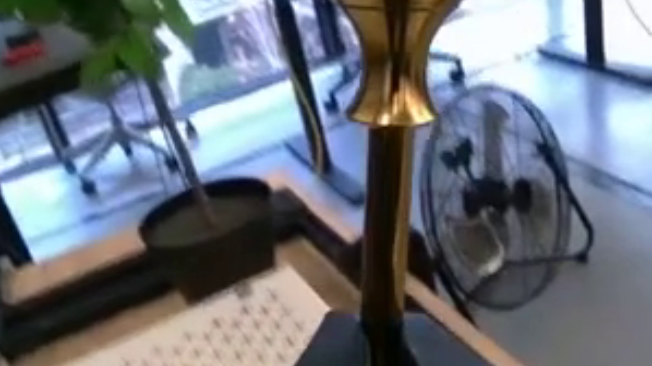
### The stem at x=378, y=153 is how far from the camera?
0.097 m

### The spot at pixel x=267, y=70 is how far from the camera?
3.727 m

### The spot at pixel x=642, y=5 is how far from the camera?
3.767 m

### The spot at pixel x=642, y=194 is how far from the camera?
2.231 m

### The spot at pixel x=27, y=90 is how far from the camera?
1.078 m

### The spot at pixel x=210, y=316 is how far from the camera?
0.364 m

